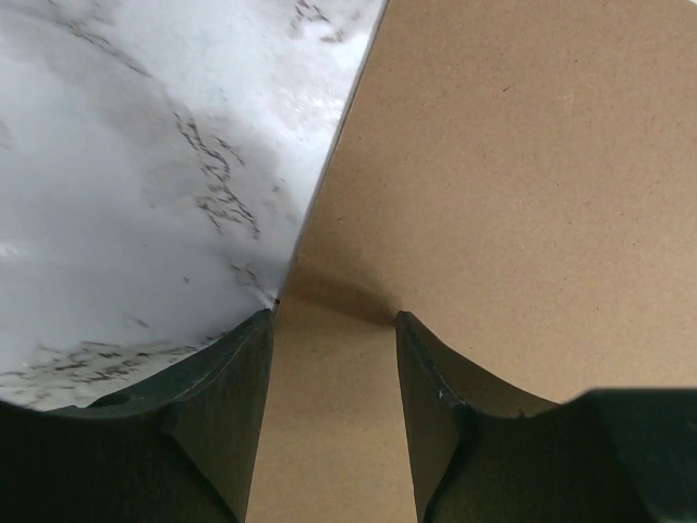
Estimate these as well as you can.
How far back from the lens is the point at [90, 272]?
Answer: 114 mm.
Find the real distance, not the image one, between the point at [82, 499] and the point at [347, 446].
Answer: 145 mm.
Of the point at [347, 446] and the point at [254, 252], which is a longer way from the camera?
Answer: The point at [347, 446].
